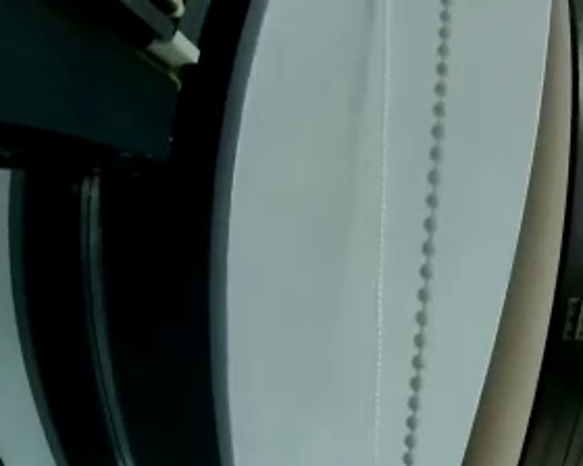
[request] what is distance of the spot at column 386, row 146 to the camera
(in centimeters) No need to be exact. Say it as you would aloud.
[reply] Twenty-seven centimetres
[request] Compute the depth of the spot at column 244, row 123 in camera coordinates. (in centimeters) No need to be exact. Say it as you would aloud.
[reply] Twenty-eight centimetres
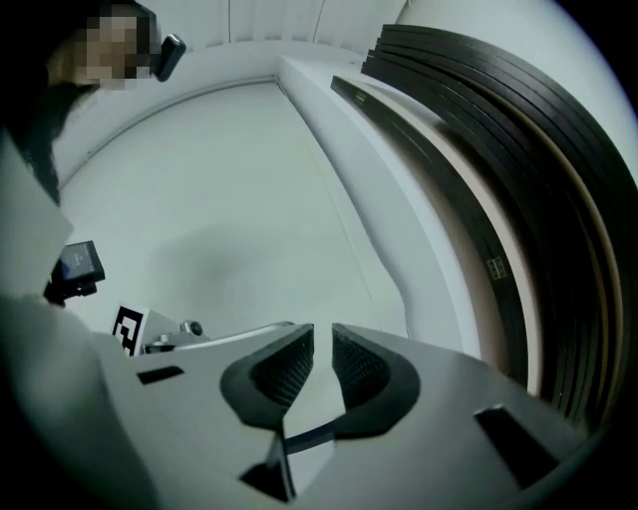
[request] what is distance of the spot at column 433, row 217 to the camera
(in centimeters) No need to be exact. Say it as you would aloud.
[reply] Thirty-six centimetres
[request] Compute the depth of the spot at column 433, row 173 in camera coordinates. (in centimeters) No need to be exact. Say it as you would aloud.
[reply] Thirty-three centimetres
